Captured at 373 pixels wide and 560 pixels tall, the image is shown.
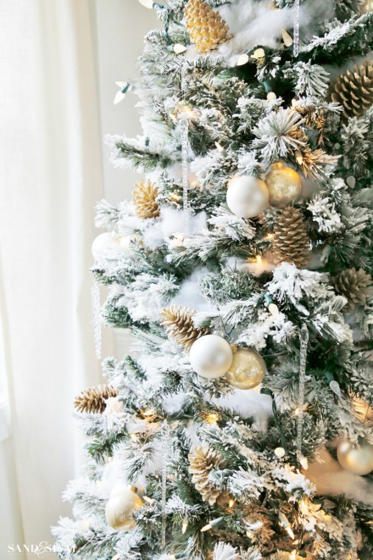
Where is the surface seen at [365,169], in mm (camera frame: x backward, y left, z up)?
(-740, -304, 187)

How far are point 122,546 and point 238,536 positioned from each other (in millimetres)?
210

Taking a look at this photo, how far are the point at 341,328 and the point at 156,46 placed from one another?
61 cm

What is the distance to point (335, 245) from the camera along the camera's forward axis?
2.30ft

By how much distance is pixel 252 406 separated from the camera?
825 mm

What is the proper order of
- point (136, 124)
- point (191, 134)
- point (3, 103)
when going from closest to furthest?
point (191, 134) → point (3, 103) → point (136, 124)

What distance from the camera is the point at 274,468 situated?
0.71 metres

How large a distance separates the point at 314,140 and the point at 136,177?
82 centimetres

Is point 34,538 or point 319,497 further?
point 34,538

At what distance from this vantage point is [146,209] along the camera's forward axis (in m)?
0.85

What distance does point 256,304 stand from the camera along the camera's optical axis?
0.68 metres

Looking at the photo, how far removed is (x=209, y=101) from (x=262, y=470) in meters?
0.62

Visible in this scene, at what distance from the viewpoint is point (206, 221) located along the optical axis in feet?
2.62

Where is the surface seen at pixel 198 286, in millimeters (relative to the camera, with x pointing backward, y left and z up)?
(-792, -22, -11)

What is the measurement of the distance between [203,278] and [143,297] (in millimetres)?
121

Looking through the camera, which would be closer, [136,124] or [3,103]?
[3,103]

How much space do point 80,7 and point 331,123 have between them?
847mm

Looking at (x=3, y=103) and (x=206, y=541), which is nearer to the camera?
(x=206, y=541)

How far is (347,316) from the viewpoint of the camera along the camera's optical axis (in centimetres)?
77

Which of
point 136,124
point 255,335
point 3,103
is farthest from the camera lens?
point 136,124

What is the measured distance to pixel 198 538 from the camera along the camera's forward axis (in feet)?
2.42

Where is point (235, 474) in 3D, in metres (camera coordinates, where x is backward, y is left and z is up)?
(-0.69, -0.08, -0.31)

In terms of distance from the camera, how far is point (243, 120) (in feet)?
2.39
